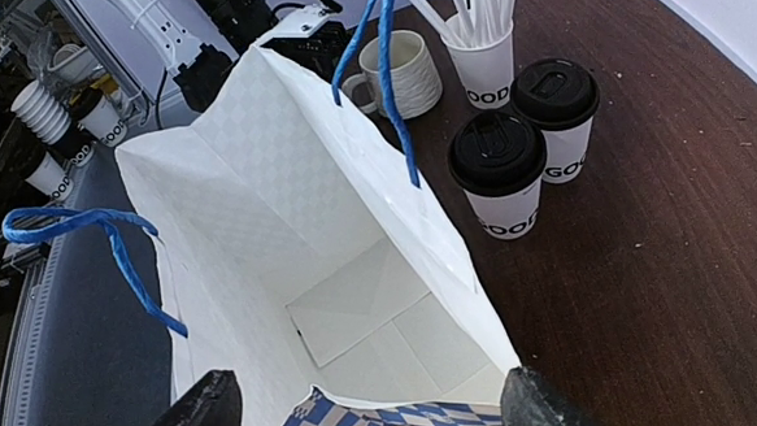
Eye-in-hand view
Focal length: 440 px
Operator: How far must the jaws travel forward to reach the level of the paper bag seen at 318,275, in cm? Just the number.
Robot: 31.6
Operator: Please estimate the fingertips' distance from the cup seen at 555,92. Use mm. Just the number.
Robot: 354
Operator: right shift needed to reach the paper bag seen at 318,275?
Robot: No
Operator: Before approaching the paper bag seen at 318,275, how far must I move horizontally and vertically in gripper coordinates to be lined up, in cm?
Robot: left by 5.2, then down by 21.4
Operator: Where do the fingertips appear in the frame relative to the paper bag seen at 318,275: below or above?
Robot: Below
